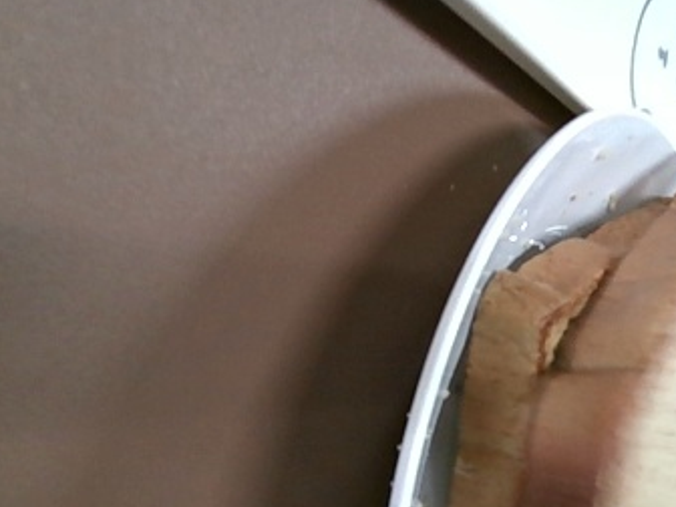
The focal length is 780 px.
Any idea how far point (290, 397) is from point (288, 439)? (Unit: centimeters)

Roughly 0.9 cm.

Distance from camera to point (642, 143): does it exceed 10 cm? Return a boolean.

True

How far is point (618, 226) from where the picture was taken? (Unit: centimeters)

Roughly 18.9 cm.

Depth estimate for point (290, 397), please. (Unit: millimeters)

Roughly 156 mm.

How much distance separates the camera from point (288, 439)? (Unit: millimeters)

Roughly 158 mm.

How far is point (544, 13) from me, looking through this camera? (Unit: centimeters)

Roughly 20.4 cm.

